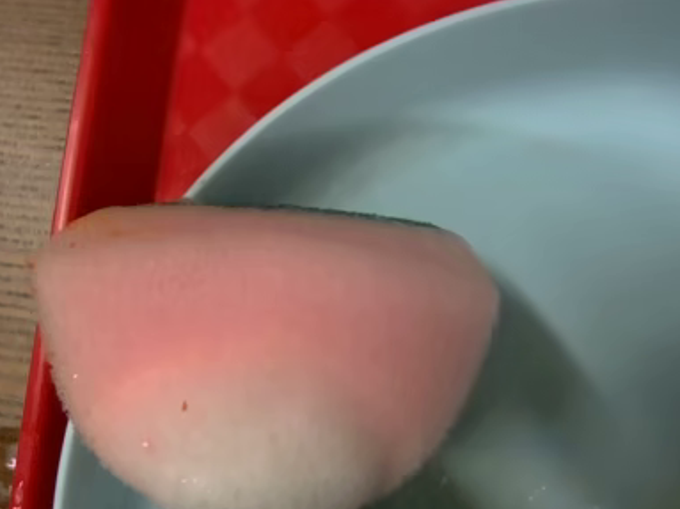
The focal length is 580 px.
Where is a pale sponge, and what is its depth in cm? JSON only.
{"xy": [267, 336], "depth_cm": 7.8}
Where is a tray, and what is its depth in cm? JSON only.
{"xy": [215, 36], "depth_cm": 12.3}
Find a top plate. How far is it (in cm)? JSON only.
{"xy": [590, 123], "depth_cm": 10.4}
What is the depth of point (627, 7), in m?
0.09
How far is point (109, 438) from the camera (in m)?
0.08
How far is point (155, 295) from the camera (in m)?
0.08
